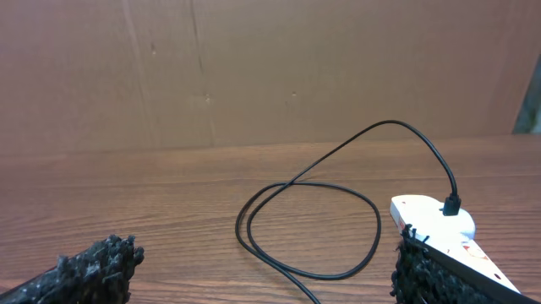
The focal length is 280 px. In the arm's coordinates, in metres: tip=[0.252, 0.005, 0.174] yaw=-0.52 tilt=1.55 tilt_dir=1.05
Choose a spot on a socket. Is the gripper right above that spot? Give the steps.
Socket: pixel (439, 232)
Spot straight below the gripper: below the image
Offset right in the image ≈ 0.167 m
Offset up in the image ≈ 0.147 m
Image right, in the arm's axes = (cos(yaw), sin(yaw)) = (cos(-0.52), sin(-0.52)) = (0.868, -0.497)
Image up, in the arm's axes = (-sin(yaw), cos(yaw)) = (0.497, 0.868)
Move = offset right × image right + offset up × image up = 0.167 × (0.868, -0.497) + 0.147 × (0.497, 0.868) = (0.218, 0.045) m
Target = tip + move = (0.252, 0.005) + (0.218, 0.045) = (0.470, 0.050) m
Length of the move = √(0.218² + 0.045²) = 0.223 m
Lined up (within 0.02 m)? 0.223 ≥ 0.02, so no
